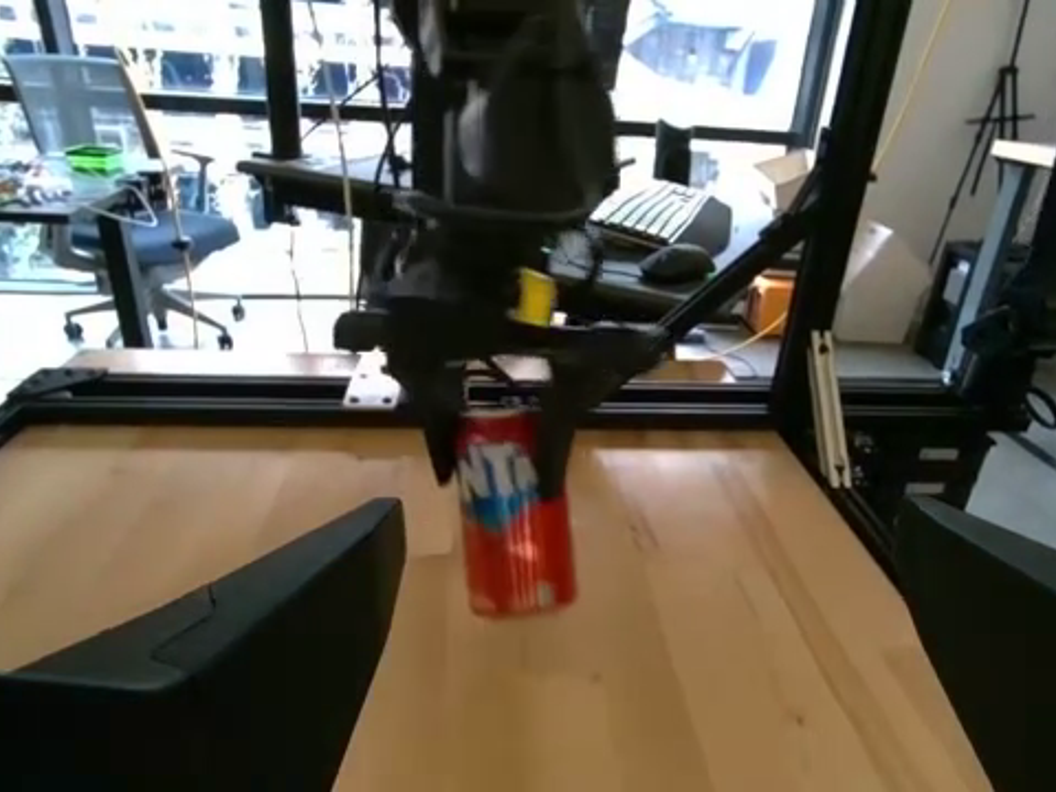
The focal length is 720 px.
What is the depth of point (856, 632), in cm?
48.0
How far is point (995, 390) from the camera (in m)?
0.756
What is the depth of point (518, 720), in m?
0.396
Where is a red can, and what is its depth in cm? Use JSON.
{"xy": [520, 575], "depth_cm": 39.1}
